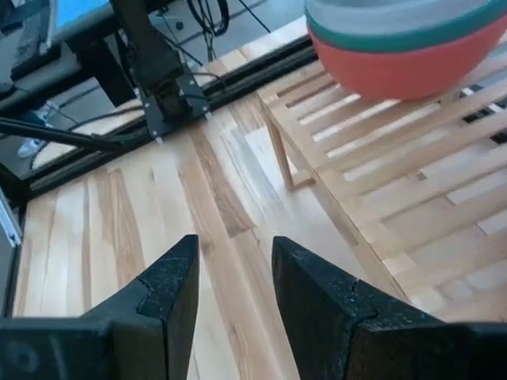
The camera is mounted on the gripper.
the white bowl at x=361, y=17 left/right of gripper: Right
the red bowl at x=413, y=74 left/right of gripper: Right
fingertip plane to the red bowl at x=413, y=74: 17 cm
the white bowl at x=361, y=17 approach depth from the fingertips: 15 cm
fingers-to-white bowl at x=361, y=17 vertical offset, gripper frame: 9 cm up
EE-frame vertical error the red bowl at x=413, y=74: 5 cm up
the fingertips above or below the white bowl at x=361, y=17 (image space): Below
